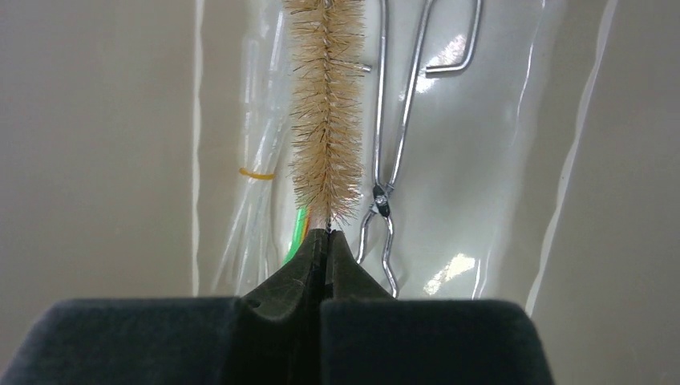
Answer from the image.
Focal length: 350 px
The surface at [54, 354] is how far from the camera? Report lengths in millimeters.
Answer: 31 mm from the camera.
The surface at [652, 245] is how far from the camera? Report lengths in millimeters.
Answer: 186 mm from the camera.
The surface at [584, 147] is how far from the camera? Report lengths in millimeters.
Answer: 181 mm from the camera.
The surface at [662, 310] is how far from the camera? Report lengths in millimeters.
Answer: 192 mm from the camera.
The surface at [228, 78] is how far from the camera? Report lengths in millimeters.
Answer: 218 mm from the camera.
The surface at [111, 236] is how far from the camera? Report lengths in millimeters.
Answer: 266 mm from the camera.
